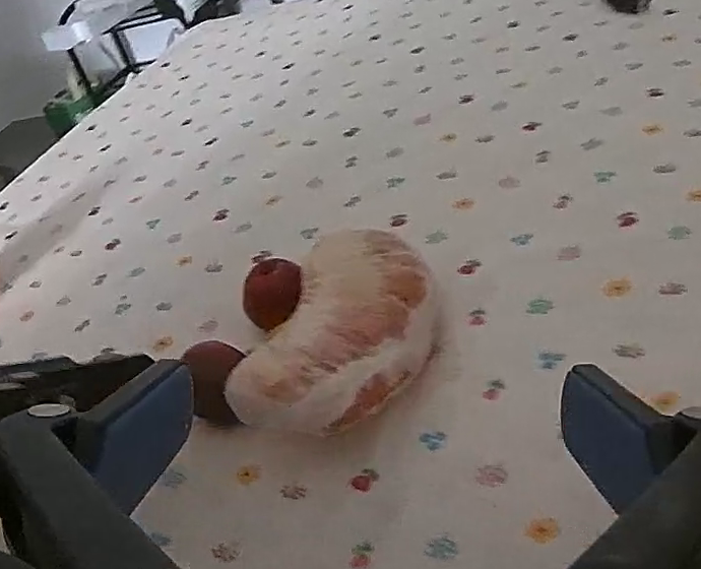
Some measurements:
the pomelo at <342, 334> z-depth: 212 millimetres
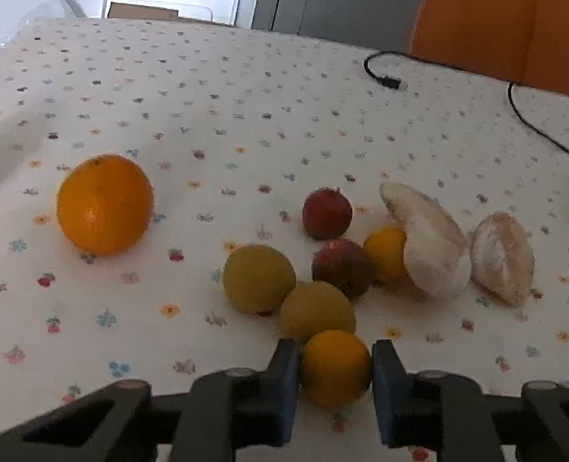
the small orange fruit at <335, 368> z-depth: 142 millimetres
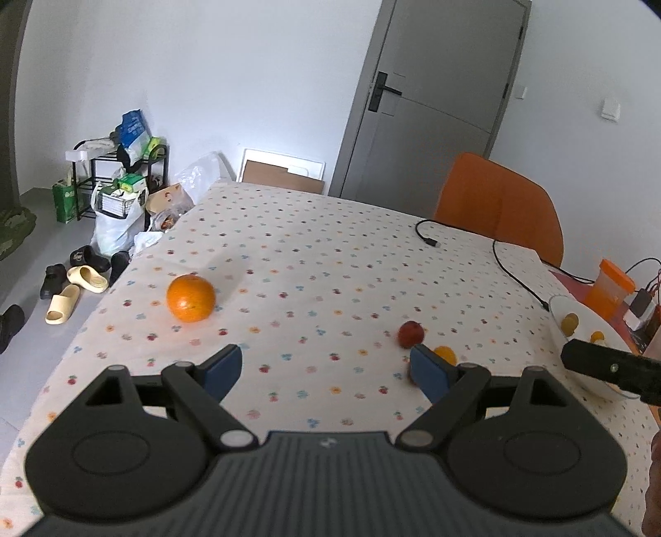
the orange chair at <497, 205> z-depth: 775 millimetres
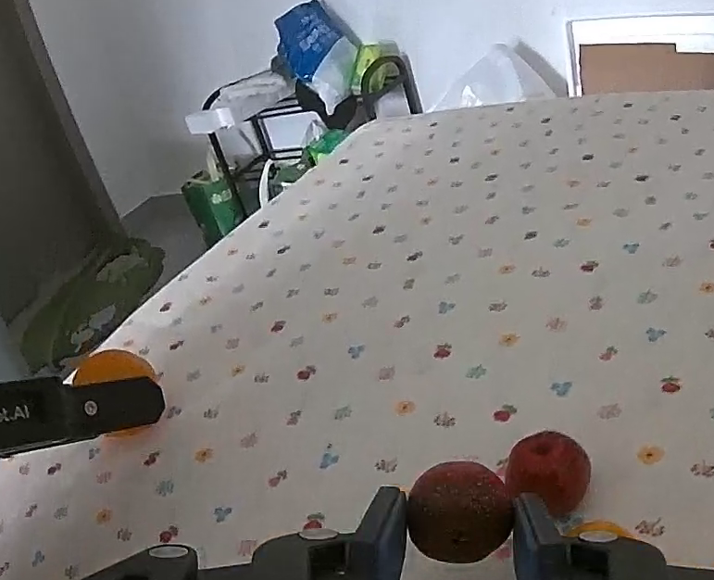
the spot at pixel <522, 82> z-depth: 1518 millimetres
